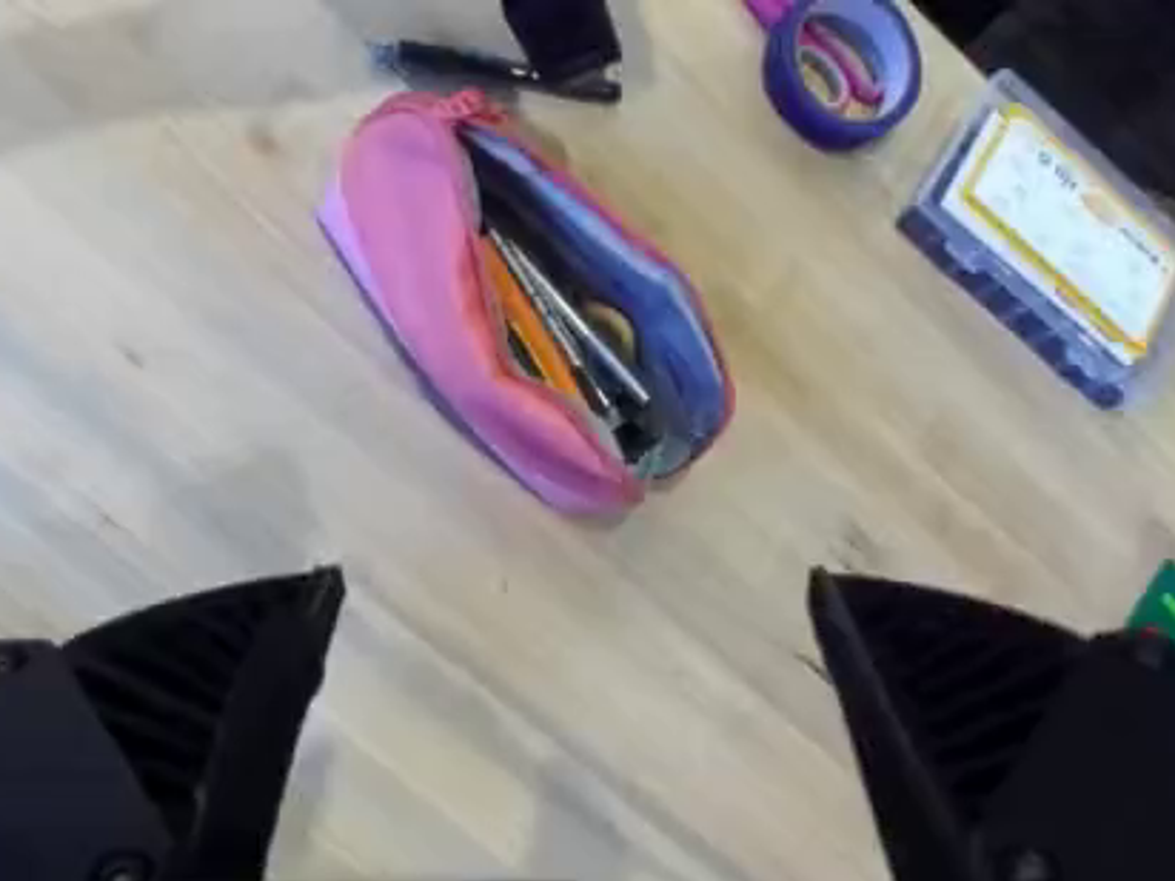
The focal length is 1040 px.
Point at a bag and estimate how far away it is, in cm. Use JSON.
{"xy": [443, 175], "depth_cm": 45.3}
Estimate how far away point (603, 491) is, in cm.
50.5
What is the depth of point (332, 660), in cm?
47.8
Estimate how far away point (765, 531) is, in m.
0.57
